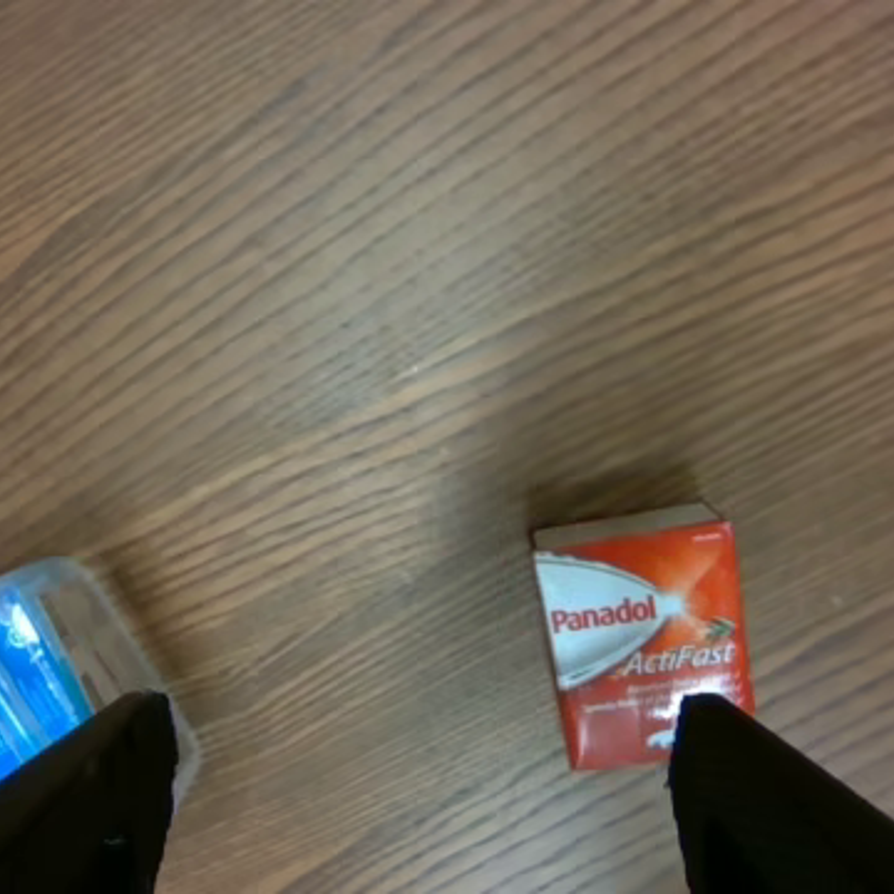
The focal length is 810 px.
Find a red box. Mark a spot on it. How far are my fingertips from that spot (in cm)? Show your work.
Where the fingertips would meet: pixel (408, 739), depth ≈ 9.5 cm
Red box: pixel (641, 594), depth ≈ 28.9 cm
Forward = object depth − fingertip depth = 28.9 − 9.5 = 19.4 cm
Right of the fingertips ≈ 8.4 cm
Down from the fingertips ≈ 2.0 cm
Distance = √(forward² + right² + down²) = √(19.4² + 8.4² + 2.0²) = 21.2 cm
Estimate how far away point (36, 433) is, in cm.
33.6
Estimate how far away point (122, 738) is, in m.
0.082
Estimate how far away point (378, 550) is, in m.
0.329
